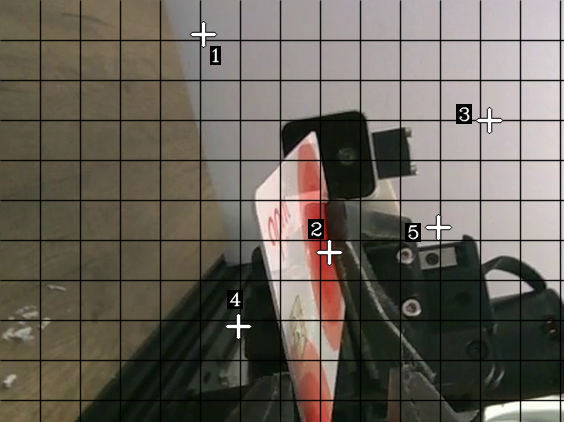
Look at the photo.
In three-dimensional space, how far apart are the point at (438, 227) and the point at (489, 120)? About 14.7 cm.
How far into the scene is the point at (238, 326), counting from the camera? About 63.5 cm.
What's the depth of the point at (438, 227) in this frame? About 69.1 cm.
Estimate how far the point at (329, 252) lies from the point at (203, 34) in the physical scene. About 58.7 cm.
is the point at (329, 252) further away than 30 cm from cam No.
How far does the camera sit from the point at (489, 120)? About 65.3 cm.
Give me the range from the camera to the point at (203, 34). About 68.2 cm.
